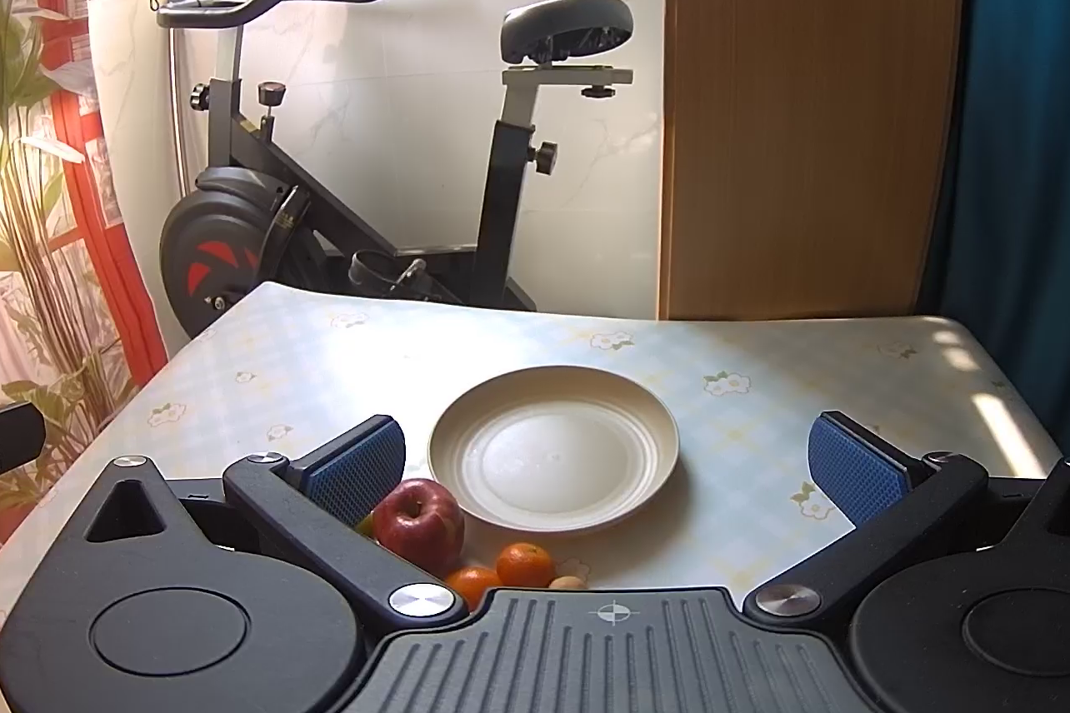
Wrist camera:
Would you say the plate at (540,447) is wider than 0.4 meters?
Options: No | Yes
No
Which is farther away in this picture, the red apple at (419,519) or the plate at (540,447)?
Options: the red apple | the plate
the plate
